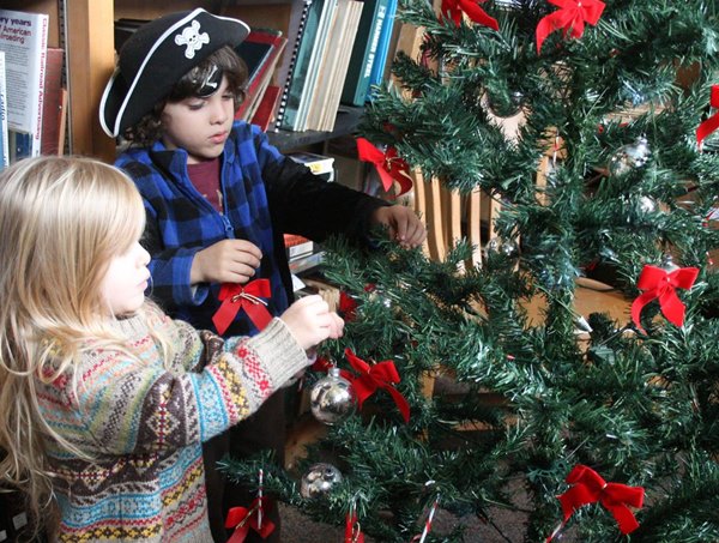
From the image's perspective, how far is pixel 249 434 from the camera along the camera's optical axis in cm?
139

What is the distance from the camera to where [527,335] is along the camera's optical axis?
0.92 m

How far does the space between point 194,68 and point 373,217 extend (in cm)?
35

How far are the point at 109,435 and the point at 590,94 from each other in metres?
0.65

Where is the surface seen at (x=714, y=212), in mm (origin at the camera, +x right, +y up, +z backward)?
(407, 67, -906)

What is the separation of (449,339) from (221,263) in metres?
0.39

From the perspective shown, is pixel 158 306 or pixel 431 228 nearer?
pixel 158 306

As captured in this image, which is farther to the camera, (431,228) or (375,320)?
(431,228)

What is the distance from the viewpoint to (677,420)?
91 cm

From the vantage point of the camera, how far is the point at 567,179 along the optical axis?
85 centimetres

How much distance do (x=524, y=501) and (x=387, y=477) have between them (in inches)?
36.9

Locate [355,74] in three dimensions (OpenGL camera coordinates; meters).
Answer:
(-0.01, 0.46, -1.86)

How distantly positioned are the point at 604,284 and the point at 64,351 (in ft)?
3.60

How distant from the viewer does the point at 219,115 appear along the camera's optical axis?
122 cm

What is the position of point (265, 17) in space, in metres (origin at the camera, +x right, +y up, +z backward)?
(-0.21, 0.55, -1.72)

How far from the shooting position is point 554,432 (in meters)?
0.88

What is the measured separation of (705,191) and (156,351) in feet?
2.29

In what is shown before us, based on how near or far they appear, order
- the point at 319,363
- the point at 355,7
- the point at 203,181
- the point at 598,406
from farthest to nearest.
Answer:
the point at 355,7 > the point at 203,181 > the point at 319,363 > the point at 598,406

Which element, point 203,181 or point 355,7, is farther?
point 355,7

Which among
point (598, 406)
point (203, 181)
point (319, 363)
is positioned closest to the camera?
point (598, 406)

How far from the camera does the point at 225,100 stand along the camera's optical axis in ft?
4.11

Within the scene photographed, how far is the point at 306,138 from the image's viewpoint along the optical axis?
1.68 meters

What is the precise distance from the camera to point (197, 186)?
1276 millimetres
